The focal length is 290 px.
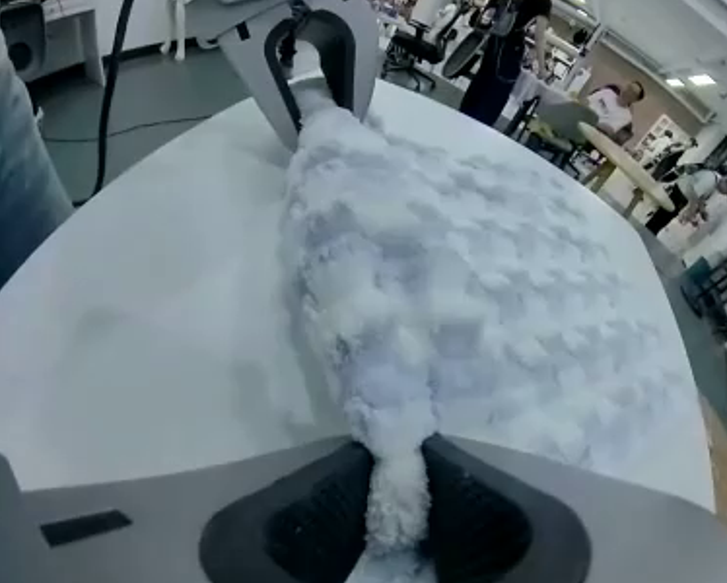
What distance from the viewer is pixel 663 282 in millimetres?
2053

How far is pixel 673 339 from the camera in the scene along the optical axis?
0.757 feet

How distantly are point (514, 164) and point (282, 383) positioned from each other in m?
0.364

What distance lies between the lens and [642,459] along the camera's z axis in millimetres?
144

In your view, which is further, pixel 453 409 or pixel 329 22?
pixel 329 22

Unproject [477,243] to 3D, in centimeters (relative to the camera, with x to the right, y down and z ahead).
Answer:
(8.4, -3.6, 20.6)

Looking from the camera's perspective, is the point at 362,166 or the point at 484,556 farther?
the point at 362,166

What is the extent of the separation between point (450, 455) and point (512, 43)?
8.453 ft

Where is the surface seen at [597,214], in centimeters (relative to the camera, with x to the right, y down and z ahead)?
(32.9, -11.0, 33.2)

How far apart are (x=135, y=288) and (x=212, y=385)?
0.074 meters

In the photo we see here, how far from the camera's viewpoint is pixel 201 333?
0.467ft

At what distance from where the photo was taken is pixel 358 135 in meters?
0.166

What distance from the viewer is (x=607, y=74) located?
310.7 centimetres

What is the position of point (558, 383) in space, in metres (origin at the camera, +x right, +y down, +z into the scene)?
(0.120, 0.059, 0.155)

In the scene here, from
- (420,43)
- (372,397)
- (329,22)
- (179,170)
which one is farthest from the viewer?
(420,43)

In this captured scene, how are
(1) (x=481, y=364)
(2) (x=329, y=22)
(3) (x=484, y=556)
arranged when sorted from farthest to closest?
1. (2) (x=329, y=22)
2. (1) (x=481, y=364)
3. (3) (x=484, y=556)

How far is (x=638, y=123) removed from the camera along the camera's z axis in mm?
3189

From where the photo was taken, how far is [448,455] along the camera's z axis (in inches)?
3.55

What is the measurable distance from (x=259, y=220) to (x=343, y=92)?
112 millimetres

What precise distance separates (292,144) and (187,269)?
0.112m

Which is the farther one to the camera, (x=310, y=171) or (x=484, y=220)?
(x=484, y=220)

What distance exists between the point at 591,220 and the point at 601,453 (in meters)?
0.297

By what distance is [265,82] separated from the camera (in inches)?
6.54
